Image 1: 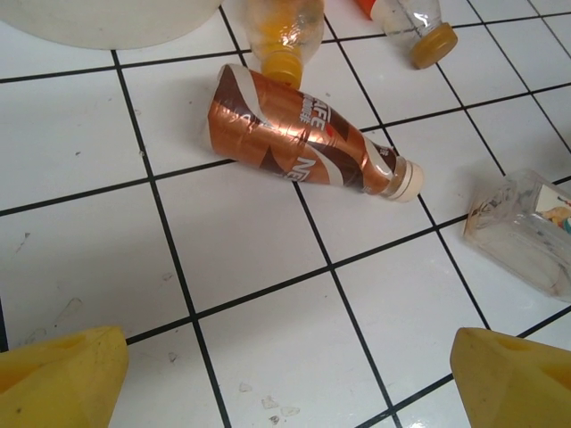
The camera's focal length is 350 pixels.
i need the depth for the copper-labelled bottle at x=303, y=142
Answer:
The copper-labelled bottle at x=303, y=142 appears at a camera distance of 226 millimetres.
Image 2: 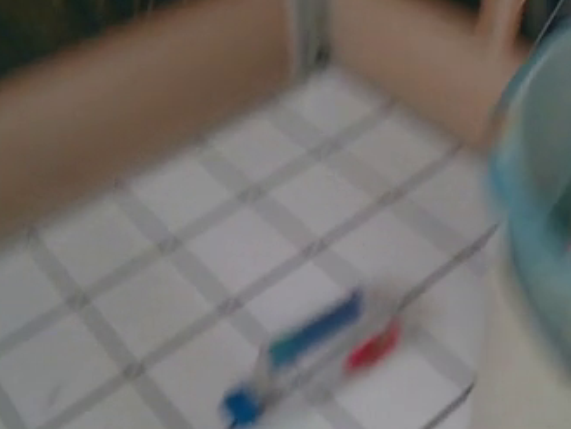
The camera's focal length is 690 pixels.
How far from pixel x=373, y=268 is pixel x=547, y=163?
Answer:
The vector from pixel x=547, y=163 to pixel x=373, y=268 has a length of 294 millimetres.
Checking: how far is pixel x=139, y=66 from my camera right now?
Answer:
The depth at pixel x=139, y=66 is 763 millimetres.
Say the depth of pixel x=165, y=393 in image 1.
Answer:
Measured from the camera, pixel x=165, y=393 in image 1 is 202 millimetres away.
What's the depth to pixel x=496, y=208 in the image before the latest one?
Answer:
From where the picture was taken, pixel x=496, y=208 in the image before the latest one is about 273 millimetres away.
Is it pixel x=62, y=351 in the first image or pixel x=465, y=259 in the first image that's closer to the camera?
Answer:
Of pixel x=62, y=351 in the first image and pixel x=465, y=259 in the first image, the shallower in depth is pixel x=62, y=351 in the first image.
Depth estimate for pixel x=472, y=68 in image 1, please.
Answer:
The depth at pixel x=472, y=68 in image 1 is 371 millimetres.
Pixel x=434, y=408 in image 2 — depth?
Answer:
The distance between the lens and pixel x=434, y=408 in image 2 is 523 millimetres.
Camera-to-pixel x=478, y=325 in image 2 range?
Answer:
Along the camera's viewing axis, pixel x=478, y=325 in image 2 is 574 millimetres out.
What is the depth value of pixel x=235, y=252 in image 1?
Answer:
The camera's distance to pixel x=235, y=252 in image 1 comes out to 241 millimetres.
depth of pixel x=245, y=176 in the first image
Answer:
The depth at pixel x=245, y=176 in the first image is 263 millimetres.
